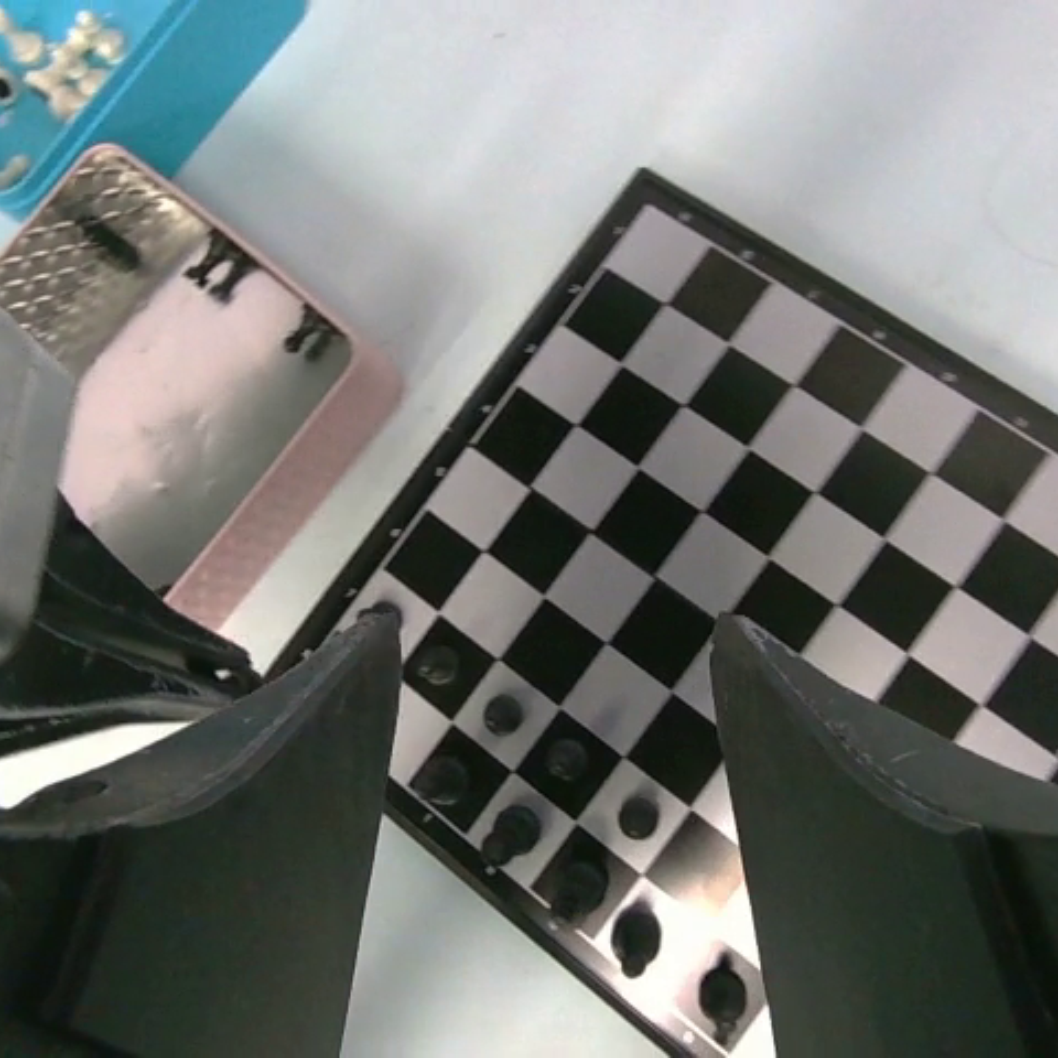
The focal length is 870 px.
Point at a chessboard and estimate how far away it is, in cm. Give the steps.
Position in the image: (706, 435)
Edges: (528, 928), (952, 354)
Apparent span = sqrt((952 - 528)^2 + (928 - 354)^2) = 714 px
Actual span ≈ 27.6 cm
Depth = focal length * actual span / apparent span = 870 * 27.6 / 714 = 33.6 cm
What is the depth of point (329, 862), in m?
0.103
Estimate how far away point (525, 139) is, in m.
0.391
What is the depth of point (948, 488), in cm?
32.6
